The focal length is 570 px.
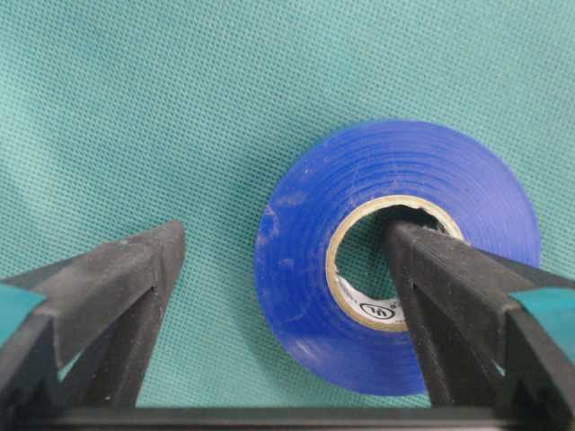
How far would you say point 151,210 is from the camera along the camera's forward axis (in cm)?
16.7

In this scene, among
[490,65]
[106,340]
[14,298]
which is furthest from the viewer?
[490,65]

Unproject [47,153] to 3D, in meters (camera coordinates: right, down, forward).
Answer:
(-0.067, -0.017, 0.166)

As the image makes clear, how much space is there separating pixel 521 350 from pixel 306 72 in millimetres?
98

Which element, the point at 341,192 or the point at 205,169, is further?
the point at 205,169

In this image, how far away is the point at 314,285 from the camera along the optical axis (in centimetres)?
14.7

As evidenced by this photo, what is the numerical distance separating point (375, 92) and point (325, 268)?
5.2cm

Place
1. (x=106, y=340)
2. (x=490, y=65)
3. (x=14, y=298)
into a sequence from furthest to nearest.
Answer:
(x=490, y=65), (x=106, y=340), (x=14, y=298)

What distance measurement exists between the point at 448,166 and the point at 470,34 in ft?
0.14

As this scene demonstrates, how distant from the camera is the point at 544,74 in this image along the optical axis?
0.16 meters

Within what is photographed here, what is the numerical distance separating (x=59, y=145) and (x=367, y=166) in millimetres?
88

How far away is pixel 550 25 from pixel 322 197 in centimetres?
8.1

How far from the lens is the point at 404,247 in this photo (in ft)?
0.49

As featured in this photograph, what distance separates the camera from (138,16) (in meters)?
0.16

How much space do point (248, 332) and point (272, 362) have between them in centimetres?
1.2

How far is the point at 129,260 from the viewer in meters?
0.12

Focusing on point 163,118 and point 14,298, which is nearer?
point 14,298

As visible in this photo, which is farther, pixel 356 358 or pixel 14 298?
pixel 356 358

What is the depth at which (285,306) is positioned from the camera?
148 mm

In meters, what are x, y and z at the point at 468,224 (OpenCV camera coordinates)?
(0.048, 0.003, 0.144)

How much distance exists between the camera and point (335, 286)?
0.15 m

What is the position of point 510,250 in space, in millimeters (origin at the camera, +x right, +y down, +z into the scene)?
(59, 10, 145)

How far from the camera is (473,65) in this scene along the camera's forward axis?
0.16m
